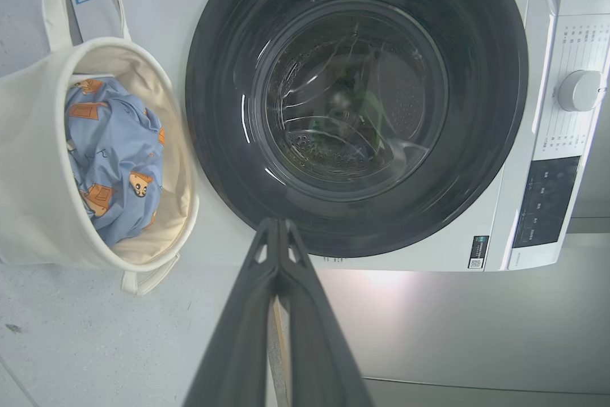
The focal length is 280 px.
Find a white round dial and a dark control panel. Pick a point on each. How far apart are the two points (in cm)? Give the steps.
White round dial: pixel (579, 90), depth ~ 37.1 cm
Dark control panel: pixel (545, 200), depth ~ 45.1 cm
Gap in the image plane ~ 15.6 cm
Depth gap = 45.1 - 37.1 = 8.0 cm
Total distance = sqrt(gap in the image plane**2 + depth gap**2) = sqrt(15.6**2 + 8.0**2) = 17.5 cm
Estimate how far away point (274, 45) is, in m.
0.448
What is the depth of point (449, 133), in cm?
41.4
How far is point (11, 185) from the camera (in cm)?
30.0
